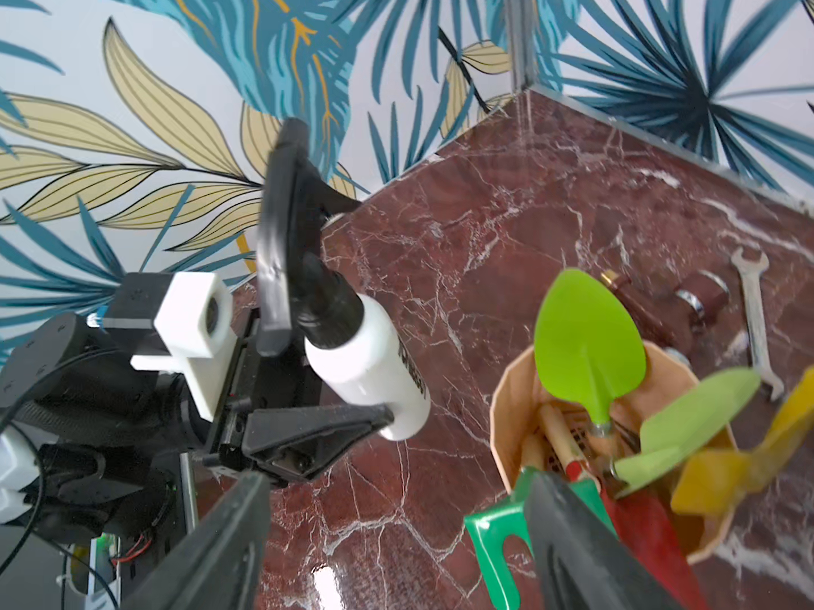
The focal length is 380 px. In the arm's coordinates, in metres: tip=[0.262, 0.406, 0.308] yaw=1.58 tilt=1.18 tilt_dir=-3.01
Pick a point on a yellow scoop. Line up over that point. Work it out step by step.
Yellow scoop: at (722, 475)
Going straight down, the gripper lands at: (475, 561)
Gap right in the image ≈ 0.109 m
Gap up in the image ≈ 0.021 m
Image right, in the arm's axes = (cos(yaw), sin(yaw)) = (cos(1.58), sin(1.58)) = (-0.009, 1.000)
Image up, in the arm's axes = (-sin(yaw), cos(yaw)) = (-1.000, -0.009)
Move = gap right × image right + gap up × image up = 0.109 × (-0.009, 1.000) + 0.021 × (-1.000, -0.009) = (-0.022, 0.109) m
Goal = tip + move = (0.262, 0.406) + (-0.022, 0.109) = (0.240, 0.515) m
Length of the move = √((-0.022)² + 0.109²) = 0.111 m
Lined up before the move (within 0.02 m)? 0.111 ≥ 0.02, so no
